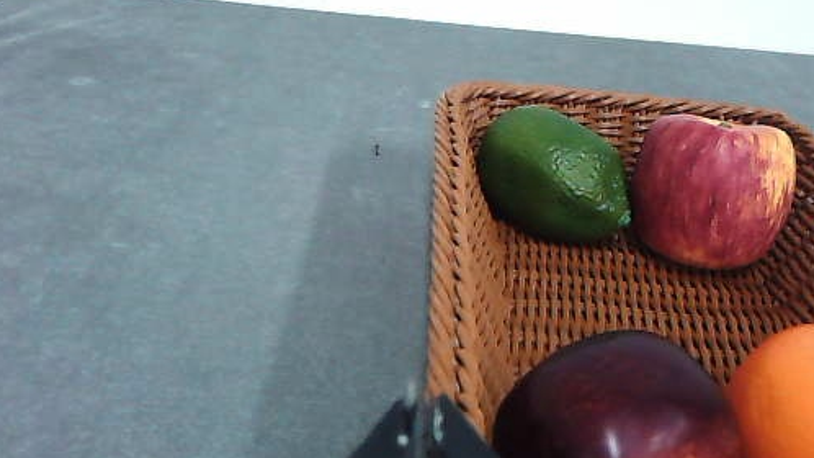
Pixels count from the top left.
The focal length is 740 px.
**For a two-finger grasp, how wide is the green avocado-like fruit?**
8.0 cm

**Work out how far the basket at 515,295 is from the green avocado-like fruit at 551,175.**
5.9 cm

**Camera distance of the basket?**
33.3 cm

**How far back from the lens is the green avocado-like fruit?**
34.6 cm

